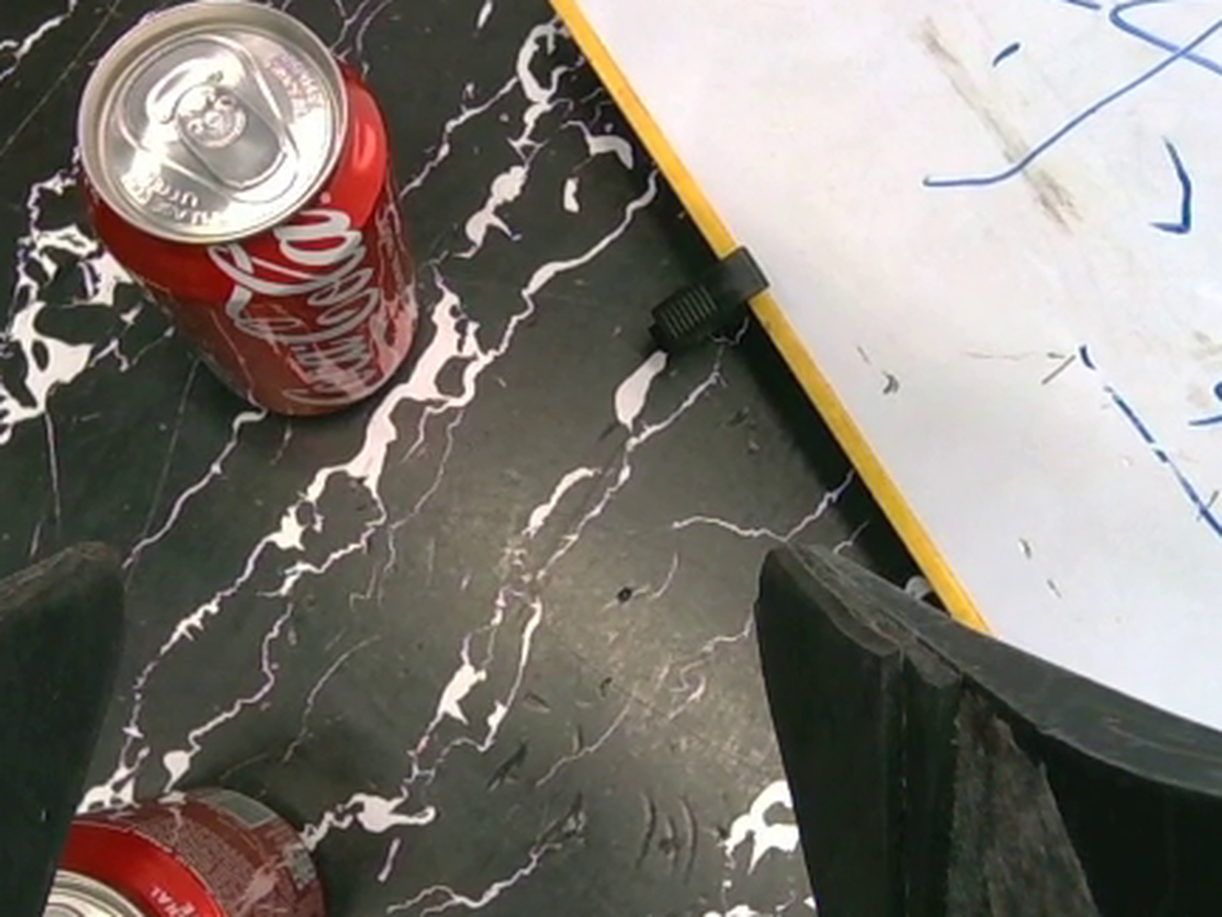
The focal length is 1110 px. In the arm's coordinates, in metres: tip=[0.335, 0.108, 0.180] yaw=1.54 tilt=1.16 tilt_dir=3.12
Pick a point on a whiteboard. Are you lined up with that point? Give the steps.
Whiteboard: pixel (1017, 46)
Where the gripper would land, going straight down: (474, 666)
Gap right in the picture ≈ 0.134 m
Gap up in the picture ≈ 0.139 m
Picture right, in the arm's axes = (cos(yaw), sin(yaw)) = (cos(1.54), sin(1.54)) = (0.031, 1.000)
Picture up, in the arm's axes = (-sin(yaw), cos(yaw)) = (-1.000, 0.031)
Move = gap right × picture right + gap up × picture up = 0.134 × (0.031, 1.000) + 0.139 × (-1.000, 0.031) = (-0.135, 0.138) m
Goal = tip + move = (0.335, 0.108) + (-0.135, 0.138) = (0.200, 0.246) m
Distance to move = √((-0.135)² + 0.138²) = 0.193 m
Lined up (within 0.02 m)? 0.193 ≥ 0.02, so no
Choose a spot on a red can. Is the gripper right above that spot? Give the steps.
Red can: pixel (232, 145)
Where the gripper would land, going straight down: (474, 666)
Gap right in the picture ≈ -0.045 m
Gap up in the picture ≈ 0.091 m
Picture right, in the arm's axes = (cos(yaw), sin(yaw)) = (cos(1.54), sin(1.54)) = (0.031, 1.000)
Picture up, in the arm's axes = (-sin(yaw), cos(yaw)) = (-1.000, 0.031)
Move = gap right × picture right + gap up × picture up = -0.045 × (0.031, 1.000) + 0.091 × (-1.000, 0.031) = (-0.092, -0.042) m
Goal = tip + move = (0.335, 0.108) + (-0.092, -0.042) = (0.243, 0.066) m
Distance to move = √((-0.092)² + (-0.042)²) = 0.101 m
Lined up (within 0.02 m)? 0.101 ≥ 0.02, so no
